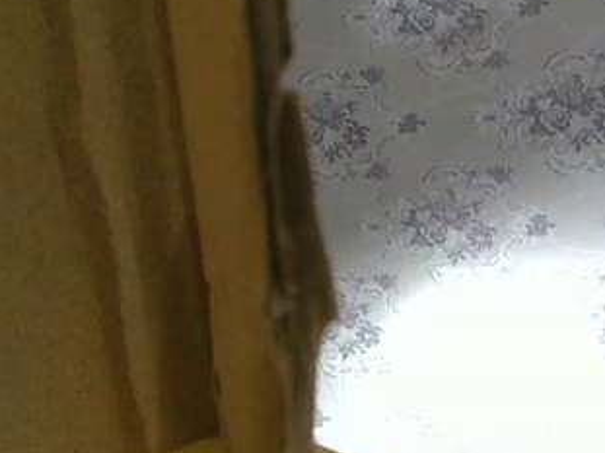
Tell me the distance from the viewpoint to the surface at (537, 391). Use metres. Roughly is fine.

Roughly 0.44 m

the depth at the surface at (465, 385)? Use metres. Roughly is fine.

Roughly 0.44 m

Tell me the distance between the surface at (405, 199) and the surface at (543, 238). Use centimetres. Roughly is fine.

Roughly 8 cm

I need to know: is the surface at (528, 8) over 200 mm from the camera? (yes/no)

Yes

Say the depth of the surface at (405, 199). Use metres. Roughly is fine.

Roughly 0.43 m

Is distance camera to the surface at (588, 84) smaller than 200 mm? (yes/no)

No

